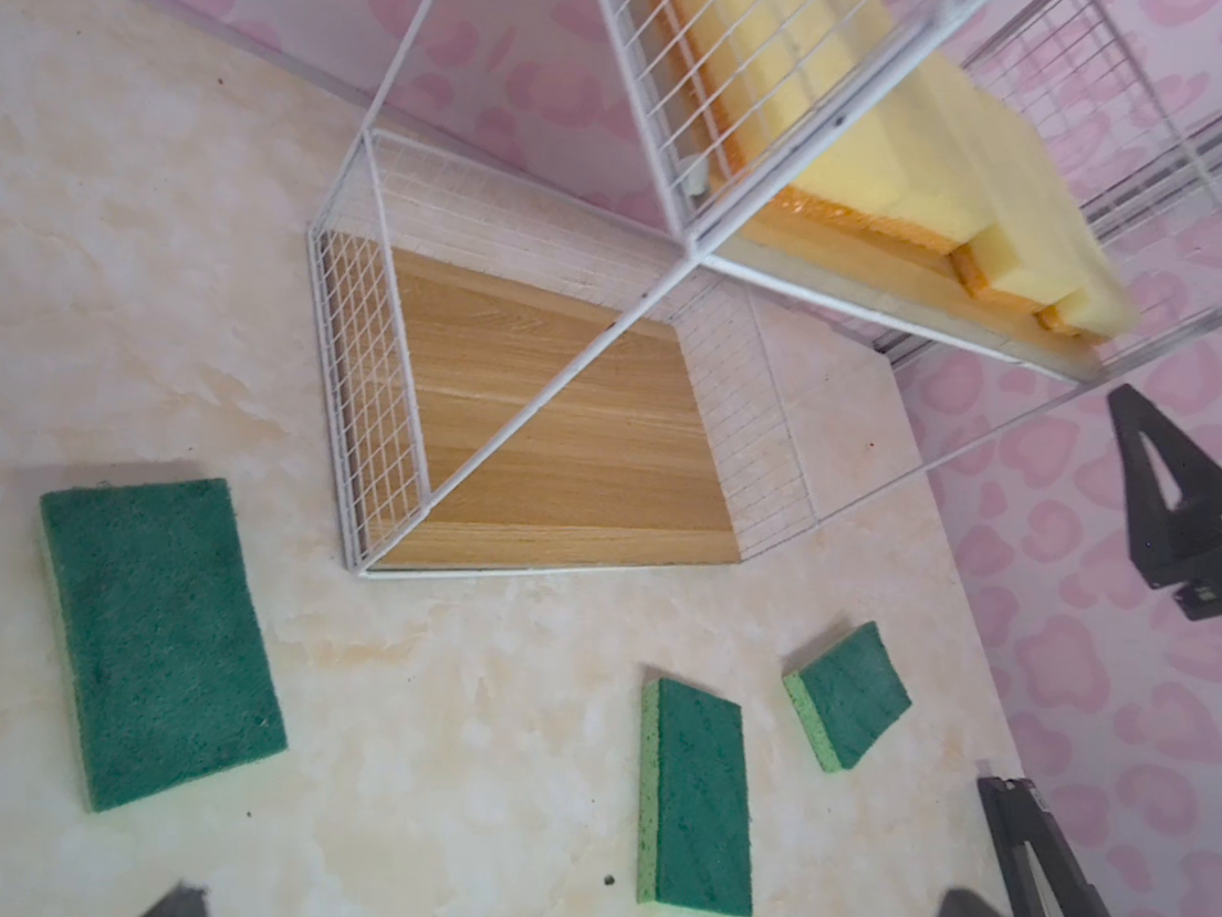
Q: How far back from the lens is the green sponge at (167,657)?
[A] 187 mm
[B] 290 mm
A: [B] 290 mm
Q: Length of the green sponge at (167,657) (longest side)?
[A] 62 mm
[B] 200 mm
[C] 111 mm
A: [C] 111 mm
